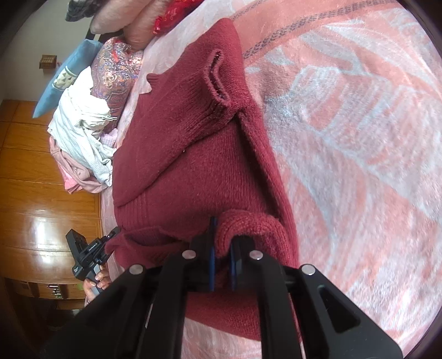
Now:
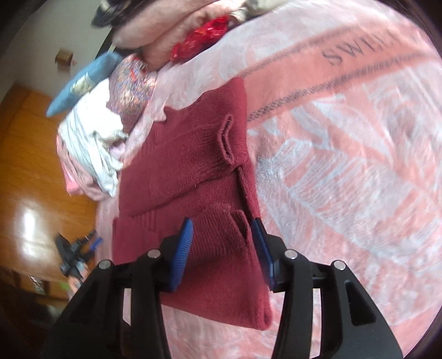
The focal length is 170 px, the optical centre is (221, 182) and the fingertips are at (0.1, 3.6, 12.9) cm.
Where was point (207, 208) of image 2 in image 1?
[202, 178]
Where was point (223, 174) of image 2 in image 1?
[218, 126]
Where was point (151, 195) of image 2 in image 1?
[139, 174]
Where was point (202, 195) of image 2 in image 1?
[194, 161]
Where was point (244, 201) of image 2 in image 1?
[253, 157]
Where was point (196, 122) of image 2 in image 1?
[180, 76]
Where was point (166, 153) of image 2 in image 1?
[150, 121]
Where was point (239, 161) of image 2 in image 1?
[238, 104]
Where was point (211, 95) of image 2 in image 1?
[196, 43]
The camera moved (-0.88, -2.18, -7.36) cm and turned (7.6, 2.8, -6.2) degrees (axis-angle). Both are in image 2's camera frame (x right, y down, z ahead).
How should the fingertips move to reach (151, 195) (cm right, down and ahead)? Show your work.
Match in image 1: (139, 174)
Lens distortion: too large to triangulate
Estimated depth ~ 33.9 cm
Right of the camera ~ -14.8 cm
Down from the camera ~ 2.8 cm
Offset = (right, down, depth) - fingertips = (-14.8, 2.8, 33.9) - (0.1, 3.6, 12.9) = (-14.9, -0.8, 21.0) cm
Would closing now pinch that exact spot? no
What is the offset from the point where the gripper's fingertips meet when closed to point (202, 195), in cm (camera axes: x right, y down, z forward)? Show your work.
Match in image 1: (194, 161)
Lens distortion: small
Without the rotation = (194, 161) rotated by (-7.6, -2.8, 6.2) degrees = (187, 180)
Shift in x = 187 - 202 = -15 px
Pixels from centre = 187 - 221 = -34 px
Depth = (focal length * move right - pixels from centre * move ahead) / shift = (170 * (-0.88) - (-34) * (-7.36)) / (-15) = (-149.6 - 250.24) / (-15) = -399.84 / (-15) = 26.7 cm
Right of the camera = (x - centre x) * depth / focal length = (202 - 221) * 26.7 / 170 = -3.0 cm
Down from the camera = (y - centre y) * depth / focal length = (195 - 182) * 26.7 / 170 = 2.0 cm
Offset = (right, down, depth) - fingertips = (-3.0, 2.0, 26.7) - (0.1, 3.6, 12.9) = (-3.1, -1.6, 13.8) cm
Would closing now pinch that exact spot? no
